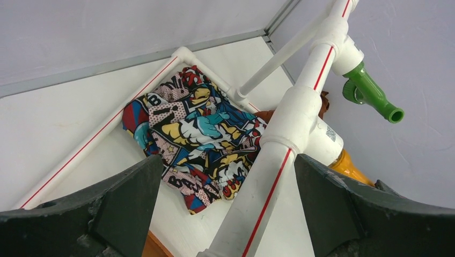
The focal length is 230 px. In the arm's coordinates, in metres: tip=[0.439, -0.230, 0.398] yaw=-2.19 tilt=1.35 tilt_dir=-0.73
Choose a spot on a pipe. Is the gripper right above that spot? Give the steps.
Pipe: pixel (32, 199)
Spot straight below the gripper: (151, 212)
Error right in the image ≈ -0.194 m
Error up in the image ≈ 0.013 m
Image right, in the arm's axes = (cos(yaw), sin(yaw)) = (cos(-2.19), sin(-2.19)) = (-0.580, -0.814)
Image up, in the arm's axes = (-sin(yaw), cos(yaw)) = (0.814, -0.580)
Move = error right × image right + error up × image up = -0.194 × (-0.580, -0.814) + 0.013 × (0.814, -0.580) = (0.123, 0.150) m
Target = tip + move = (0.439, -0.230) + (0.123, 0.150) = (0.562, -0.080) m
Length of the move = √(0.123² + 0.150²) = 0.194 m
Lined up (within 0.02 m)? 0.194 ≥ 0.02, so no
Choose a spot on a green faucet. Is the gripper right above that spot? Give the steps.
Green faucet: pixel (362, 92)
Spot straight below the gripper: (151, 212)
Error right in the image ≈ 0.197 m
Error up in the image ≈ 0.120 m
Image right, in the arm's axes = (cos(yaw), sin(yaw)) = (cos(-2.19), sin(-2.19)) = (-0.580, -0.814)
Image up, in the arm's axes = (-sin(yaw), cos(yaw)) = (0.814, -0.580)
Move = error right × image right + error up × image up = 0.197 × (-0.580, -0.814) + 0.120 × (0.814, -0.580) = (-0.017, -0.230) m
Target = tip + move = (0.439, -0.230) + (-0.017, -0.230) = (0.422, -0.460) m
Length of the move = √((-0.017)² + (-0.230)²) = 0.231 m
Lined up (within 0.02 m)? 0.231 ≥ 0.02, so no
